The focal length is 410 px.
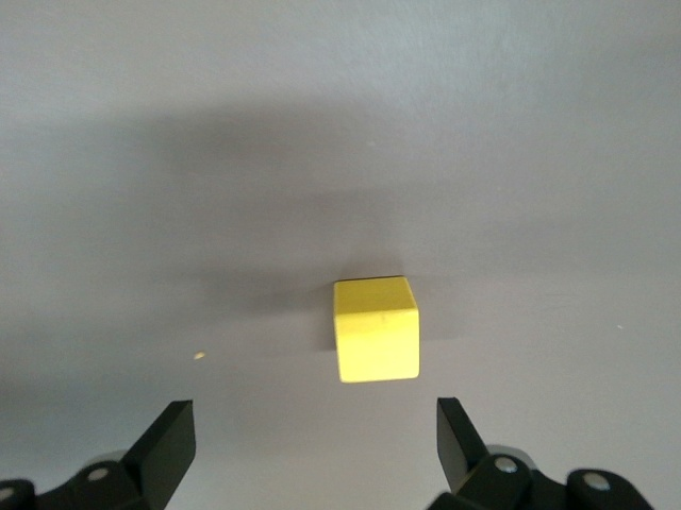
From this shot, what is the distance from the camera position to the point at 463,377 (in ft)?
1.054

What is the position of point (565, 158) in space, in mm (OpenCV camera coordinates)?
(141, -62, 259)

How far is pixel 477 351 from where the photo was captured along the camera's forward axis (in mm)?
312

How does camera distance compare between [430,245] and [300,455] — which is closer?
[430,245]

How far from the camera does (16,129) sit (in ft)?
0.817

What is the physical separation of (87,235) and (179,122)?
0.102 m

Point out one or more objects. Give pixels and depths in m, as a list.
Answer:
- yellow block (375, 328): 0.250 m

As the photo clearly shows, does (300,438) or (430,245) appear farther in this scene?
(300,438)

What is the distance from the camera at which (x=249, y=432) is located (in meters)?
0.340

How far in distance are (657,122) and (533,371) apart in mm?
191

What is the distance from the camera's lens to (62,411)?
32.9 cm

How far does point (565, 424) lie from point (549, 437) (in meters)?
0.017

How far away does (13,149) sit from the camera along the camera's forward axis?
9.99 inches

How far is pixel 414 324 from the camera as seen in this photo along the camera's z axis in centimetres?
24.8

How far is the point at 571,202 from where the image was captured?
27.0 centimetres

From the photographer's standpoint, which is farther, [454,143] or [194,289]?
[194,289]

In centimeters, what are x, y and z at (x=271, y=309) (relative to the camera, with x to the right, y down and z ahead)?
(-5.1, 3.8, 29.7)

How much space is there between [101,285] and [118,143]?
102 millimetres
